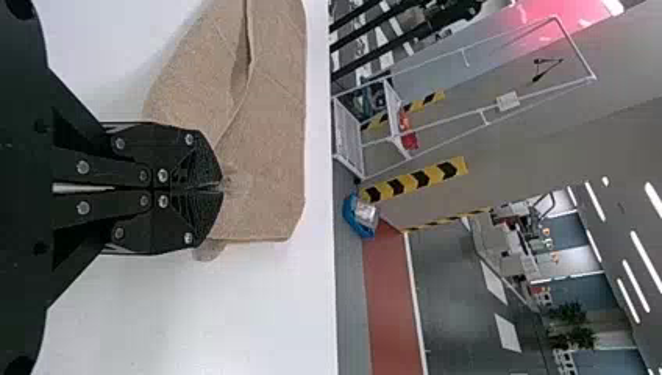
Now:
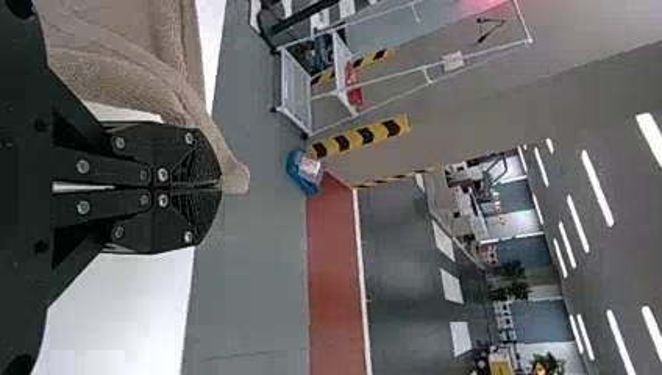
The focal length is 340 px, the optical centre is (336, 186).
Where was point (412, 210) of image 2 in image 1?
[459, 249]
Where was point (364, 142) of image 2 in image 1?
[419, 186]
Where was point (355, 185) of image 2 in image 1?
[407, 228]
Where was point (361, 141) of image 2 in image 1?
[416, 184]
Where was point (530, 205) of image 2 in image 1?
[584, 241]
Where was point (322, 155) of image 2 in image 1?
[375, 199]
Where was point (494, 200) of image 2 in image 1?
[543, 237]
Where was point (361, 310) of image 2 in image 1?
[421, 362]
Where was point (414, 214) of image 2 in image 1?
[461, 255]
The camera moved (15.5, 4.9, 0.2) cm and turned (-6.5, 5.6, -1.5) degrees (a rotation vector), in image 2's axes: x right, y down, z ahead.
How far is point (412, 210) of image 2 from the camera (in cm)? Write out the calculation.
In image 1: (459, 249)
Lens distortion: small
Without the rotation = (459, 249) rotated by (6.5, -5.6, 1.5) degrees = (420, 211)
Parallax in x = 420 - 412 = 8 px, too small to triangulate
Estimated depth ≈ 536.9 cm
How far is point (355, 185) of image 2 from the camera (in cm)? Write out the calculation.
In image 1: (407, 228)
Lens distortion: small
Without the rotation = (407, 228) rotated by (6.5, -5.6, 1.5) degrees = (372, 190)
Parallax in x = 372 - 355 = 17 px
Pixels from centre = 372 - 336 = 36 px
Depth = (focal length × move right - pixels from centre × move ahead) / parallax = (340 × 15.5 - 36 × 0.2) / 17 = (5270 - 7.2) / 17 = 5262.8 / 17 = 309.6 cm
